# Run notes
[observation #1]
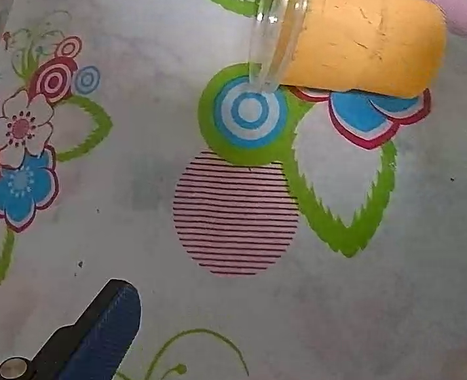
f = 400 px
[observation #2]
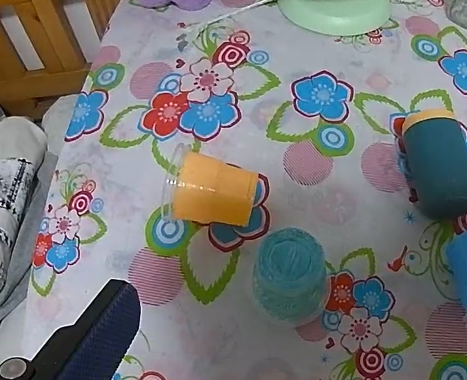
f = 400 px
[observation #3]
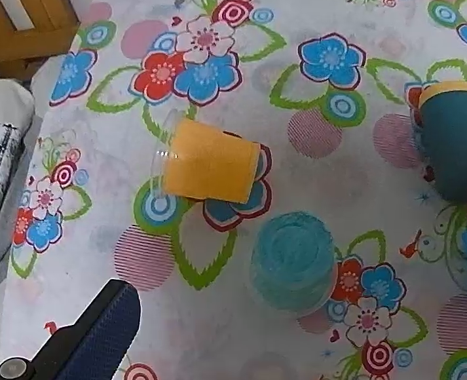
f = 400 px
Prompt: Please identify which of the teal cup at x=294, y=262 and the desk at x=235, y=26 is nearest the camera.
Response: the teal cup

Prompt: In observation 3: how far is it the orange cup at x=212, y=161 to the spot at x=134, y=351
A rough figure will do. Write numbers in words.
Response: one hundred seventy-five millimetres

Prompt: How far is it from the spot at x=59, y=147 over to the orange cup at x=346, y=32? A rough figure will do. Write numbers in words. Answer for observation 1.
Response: one hundred fifty millimetres

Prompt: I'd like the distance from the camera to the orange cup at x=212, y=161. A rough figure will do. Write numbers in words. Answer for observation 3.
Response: three hundred nineteen millimetres

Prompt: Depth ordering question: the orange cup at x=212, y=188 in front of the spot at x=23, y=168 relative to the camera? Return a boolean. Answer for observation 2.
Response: true

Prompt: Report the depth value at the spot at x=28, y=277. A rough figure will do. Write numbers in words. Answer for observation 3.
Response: three hundred fifty millimetres

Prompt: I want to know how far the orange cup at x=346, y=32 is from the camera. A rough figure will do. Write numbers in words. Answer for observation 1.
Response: one hundred forty-seven millimetres

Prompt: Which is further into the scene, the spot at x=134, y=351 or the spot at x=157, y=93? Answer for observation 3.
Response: the spot at x=157, y=93

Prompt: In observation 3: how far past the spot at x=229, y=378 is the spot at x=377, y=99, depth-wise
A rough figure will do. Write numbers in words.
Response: ninety-two millimetres

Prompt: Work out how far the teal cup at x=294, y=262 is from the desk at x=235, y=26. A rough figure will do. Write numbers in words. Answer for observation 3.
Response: three hundred twelve millimetres

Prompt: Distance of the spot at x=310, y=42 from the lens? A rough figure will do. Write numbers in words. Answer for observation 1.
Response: one hundred forty-seven millimetres

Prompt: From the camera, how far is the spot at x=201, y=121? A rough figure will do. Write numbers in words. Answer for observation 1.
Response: one hundred ninety-eight millimetres

